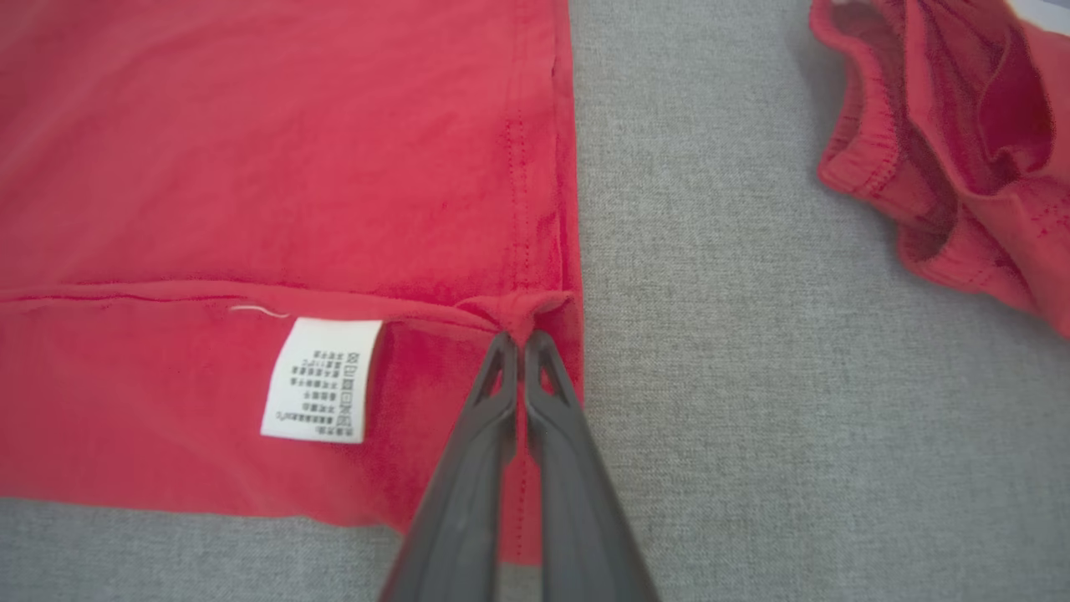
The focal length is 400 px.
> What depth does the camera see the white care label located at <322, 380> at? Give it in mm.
about 103 mm
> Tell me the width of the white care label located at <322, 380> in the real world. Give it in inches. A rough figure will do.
about 1 in
